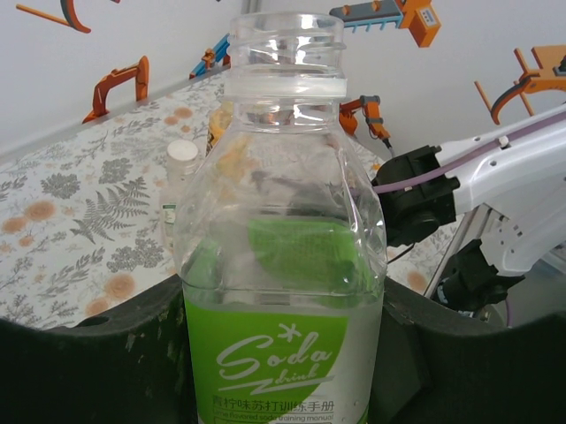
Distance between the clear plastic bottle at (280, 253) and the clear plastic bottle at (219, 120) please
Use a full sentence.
A string stretched from the clear plastic bottle at (280, 253) to the clear plastic bottle at (219, 120) would measure 47.4 cm.

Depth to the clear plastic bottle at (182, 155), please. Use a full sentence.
Seen from the camera, the clear plastic bottle at (182, 155) lies at a depth of 42.5 cm.

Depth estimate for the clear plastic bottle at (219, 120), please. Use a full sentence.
In this image, the depth of the clear plastic bottle at (219, 120) is roughly 52.2 cm.

